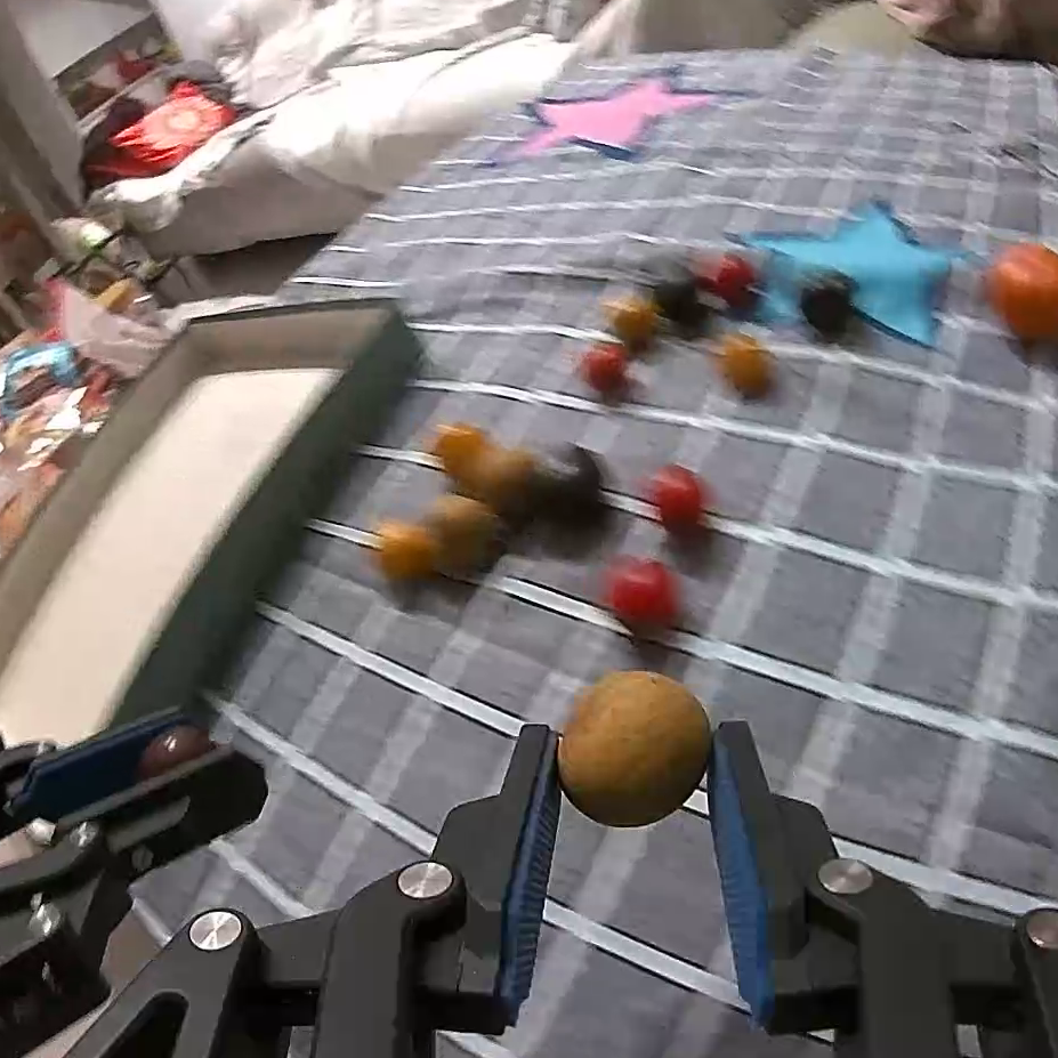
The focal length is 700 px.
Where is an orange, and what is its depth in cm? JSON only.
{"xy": [1031, 277], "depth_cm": 21.8}
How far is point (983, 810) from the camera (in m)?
0.154
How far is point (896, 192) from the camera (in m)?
0.319
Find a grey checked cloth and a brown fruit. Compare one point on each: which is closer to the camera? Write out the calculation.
Grey checked cloth: pixel (1011, 612), depth ≈ 18.1 cm
Brown fruit: pixel (637, 736), depth ≈ 11.0 cm
Depths: 11.0 < 18.1
Closer to the camera: brown fruit
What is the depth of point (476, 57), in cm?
111.5
